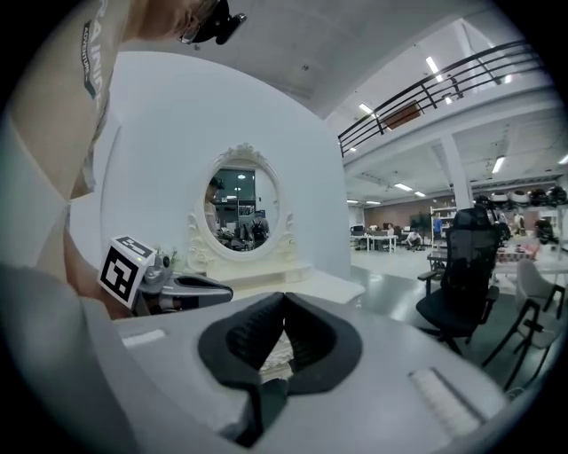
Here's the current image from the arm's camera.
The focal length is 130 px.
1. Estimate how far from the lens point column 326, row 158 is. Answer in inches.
42.4 in
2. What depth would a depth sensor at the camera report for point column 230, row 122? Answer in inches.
28.6 in
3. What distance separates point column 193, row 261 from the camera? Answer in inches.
24.4 in
